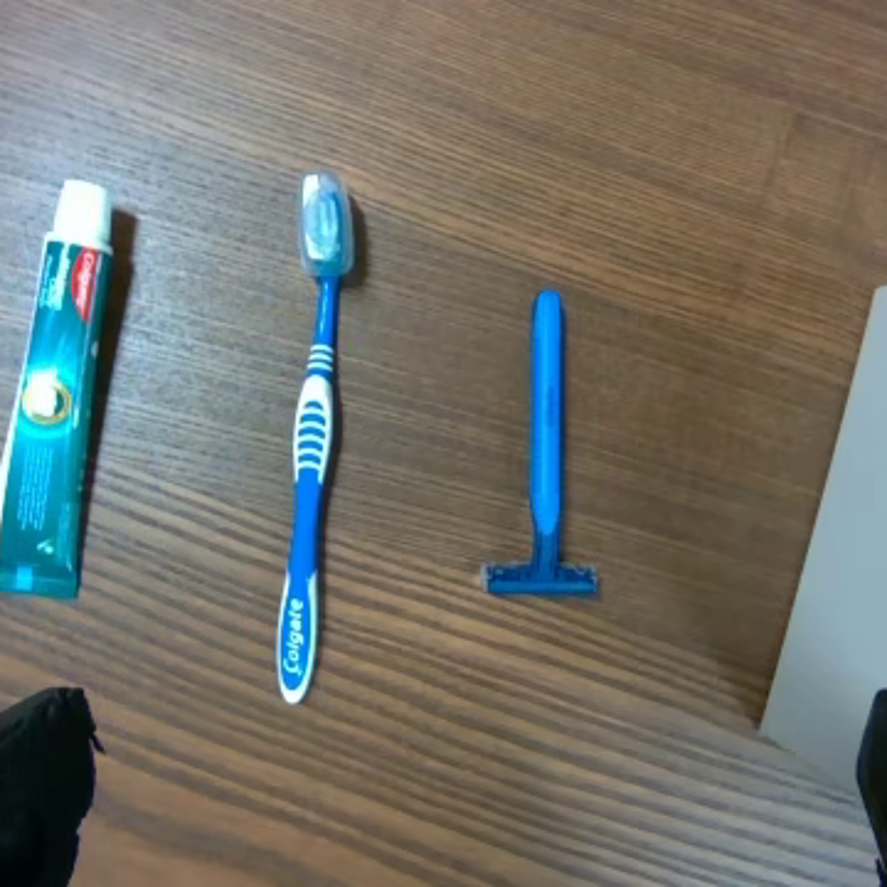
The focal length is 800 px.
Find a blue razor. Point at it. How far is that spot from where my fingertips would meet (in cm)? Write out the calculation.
Where the fingertips would meet: pixel (473, 728), depth: about 9.5 cm
Blue razor: pixel (543, 577), depth: about 29.4 cm
Ahead = object depth - fingertip depth = 29.4 - 9.5 = 19.9 cm
Right of the fingertips: about 2.4 cm
Down from the fingertips: about 1.5 cm
Distance = sqrt(ahead^2 + right^2 + down^2) = sqrt(19.9^2 + 2.4^2 + 1.5^2) = 20.1 cm
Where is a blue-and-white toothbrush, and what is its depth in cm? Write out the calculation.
Location: (324, 195)
Opposite edges: (301, 699), (330, 172)
Size in pixels = sqrt((330 - 301)^2 + (699 - 172)^2) = 528 px
Actual size: about 18.9 cm
Depth = focal length * actual size / size in pixels = 800 * 18.9 / 528 = 28.6 cm
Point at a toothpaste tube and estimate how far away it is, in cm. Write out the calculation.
Location: (28, 550)
Opposite edges: (22, 591), (62, 187)
Size in pixels = sqrt((62 - 22)^2 + (591 - 187)^2) = 406 px
Actual size: about 14.1 cm
Depth = focal length * actual size / size in pixels = 800 * 14.1 / 406 = 27.8 cm
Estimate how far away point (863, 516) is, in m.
0.284
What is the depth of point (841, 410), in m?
0.320
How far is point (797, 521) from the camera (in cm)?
31.6
